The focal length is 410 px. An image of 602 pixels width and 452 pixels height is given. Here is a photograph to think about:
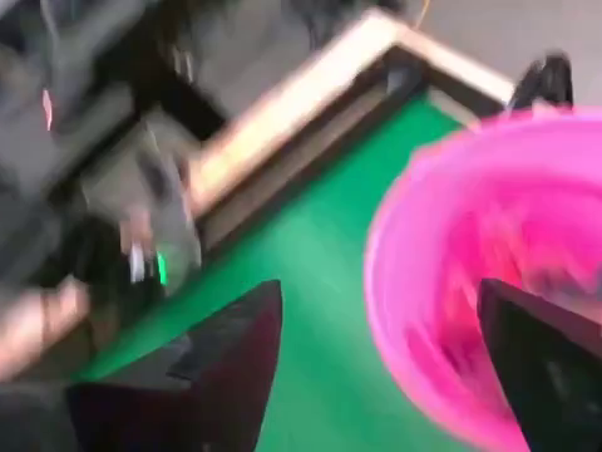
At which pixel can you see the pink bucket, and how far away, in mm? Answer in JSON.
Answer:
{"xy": [567, 251], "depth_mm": 218}

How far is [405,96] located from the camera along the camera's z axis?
0.392 meters

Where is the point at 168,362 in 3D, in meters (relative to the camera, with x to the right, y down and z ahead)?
(-0.020, 0.021, 0.066)

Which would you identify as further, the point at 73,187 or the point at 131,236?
the point at 73,187

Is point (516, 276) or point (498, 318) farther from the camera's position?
point (516, 276)

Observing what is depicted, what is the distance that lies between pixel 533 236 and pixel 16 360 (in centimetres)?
58.7

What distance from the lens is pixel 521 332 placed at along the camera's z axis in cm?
7.9

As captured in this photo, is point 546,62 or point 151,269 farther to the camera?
point 151,269

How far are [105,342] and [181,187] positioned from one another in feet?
0.622

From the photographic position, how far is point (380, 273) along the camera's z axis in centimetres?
19.6

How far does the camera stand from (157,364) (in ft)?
0.215

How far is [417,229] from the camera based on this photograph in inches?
8.44

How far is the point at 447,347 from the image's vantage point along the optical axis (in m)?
0.211

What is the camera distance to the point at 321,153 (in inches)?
16.44

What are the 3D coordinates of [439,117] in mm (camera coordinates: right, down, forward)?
(131, -103, 372)

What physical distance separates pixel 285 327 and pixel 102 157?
45.8cm

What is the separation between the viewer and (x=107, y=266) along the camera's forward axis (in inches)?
15.97
